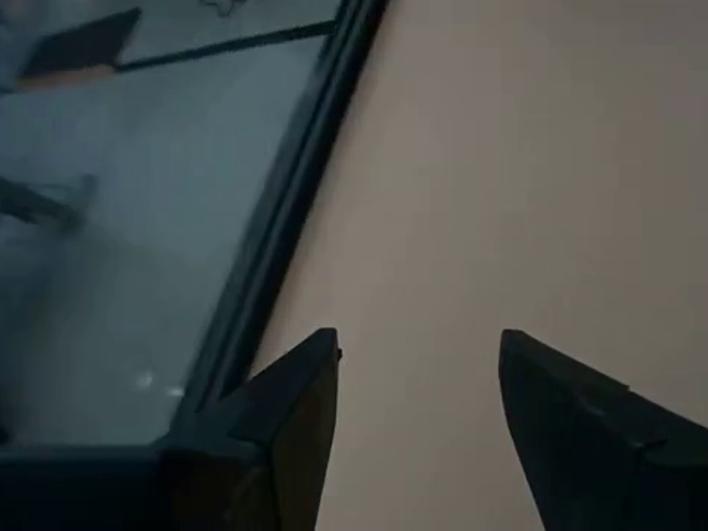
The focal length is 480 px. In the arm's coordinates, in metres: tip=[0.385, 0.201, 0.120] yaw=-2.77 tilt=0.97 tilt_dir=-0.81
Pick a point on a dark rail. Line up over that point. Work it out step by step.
Dark rail: pixel (279, 192)
Spot straight below the gripper: (545, 435)
Gap right in the image: about -0.132 m
Gap up in the image: about 0.156 m
Image right, in the arm's axes = (cos(yaw), sin(yaw)) = (cos(-2.77), sin(-2.77)) = (-0.932, -0.363)
Image up, in the arm's axes = (-sin(yaw), cos(yaw)) = (0.363, -0.932)
Move = gap right * image right + gap up * image up = -0.132 * (-0.932, -0.363) + 0.156 * (0.363, -0.932) = (0.180, -0.097) m
Target = tip + move = (0.385, 0.201) + (0.180, -0.097) = (0.565, 0.104) m
Distance to move = sqrt(0.180^2 + (-0.097)^2) = 0.204 m
Lined up before the move (within 0.02 m)? 0.204 >= 0.02, so no
